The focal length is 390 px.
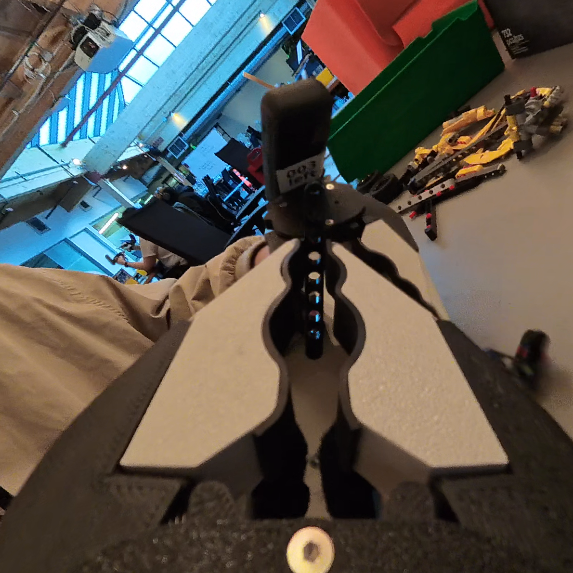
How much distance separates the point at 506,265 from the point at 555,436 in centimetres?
23.2

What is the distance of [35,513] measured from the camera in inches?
2.40

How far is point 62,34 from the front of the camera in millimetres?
4519

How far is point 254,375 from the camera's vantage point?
8.1cm

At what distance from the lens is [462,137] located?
1.519 feet

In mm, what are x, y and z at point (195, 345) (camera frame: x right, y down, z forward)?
(-20, 13, 90)

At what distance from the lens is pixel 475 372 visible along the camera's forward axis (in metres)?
0.08

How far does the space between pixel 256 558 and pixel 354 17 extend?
2.888ft

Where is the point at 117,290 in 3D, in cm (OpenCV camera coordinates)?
(-19.2, 0.4, 46.5)

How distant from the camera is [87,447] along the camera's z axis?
70 mm

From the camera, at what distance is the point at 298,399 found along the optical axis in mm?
344

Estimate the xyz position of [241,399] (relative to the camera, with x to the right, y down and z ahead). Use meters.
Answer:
(-0.008, 0.022, 0.076)

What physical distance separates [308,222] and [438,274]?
0.12m

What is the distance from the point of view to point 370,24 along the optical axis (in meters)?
0.73

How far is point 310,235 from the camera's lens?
27.2cm
